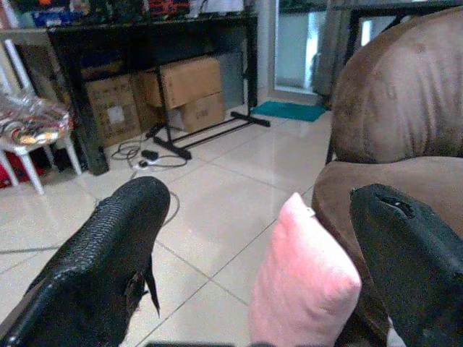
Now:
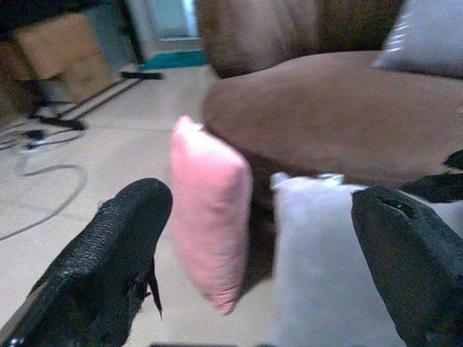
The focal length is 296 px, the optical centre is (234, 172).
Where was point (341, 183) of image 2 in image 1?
out of view
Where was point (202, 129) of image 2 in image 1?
[314, 216]
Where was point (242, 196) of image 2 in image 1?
[346, 311]
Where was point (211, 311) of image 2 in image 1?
out of view
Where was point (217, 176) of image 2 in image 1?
[323, 280]
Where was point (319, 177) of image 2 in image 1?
hidden
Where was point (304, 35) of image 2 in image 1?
[445, 134]
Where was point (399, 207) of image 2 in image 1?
on the gripper
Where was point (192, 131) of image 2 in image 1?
[304, 215]
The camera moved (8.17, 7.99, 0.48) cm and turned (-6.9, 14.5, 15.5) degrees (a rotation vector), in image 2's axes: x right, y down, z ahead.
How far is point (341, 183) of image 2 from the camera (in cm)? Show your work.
Match in image 1: out of view, so can't triangulate
Depth ≈ 43.7 cm
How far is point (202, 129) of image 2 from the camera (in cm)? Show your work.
Match in image 1: (314, 216)
Lens distortion: small
With the camera's turn undone = (314, 216) rotated by (6.9, -14.5, -15.5) degrees = (241, 167)
Shift in x = 241 − 202 = 39 px
Pixels from centre = 241 − 234 = 7 px
Depth = (focal length × move right − pixels from centre × move ahead) / shift = (296 × 8.17 − 7 × 0.48) / 39 = (2418.32 − 3.36) / 39 = 2414.96 / 39 = 61.9 cm
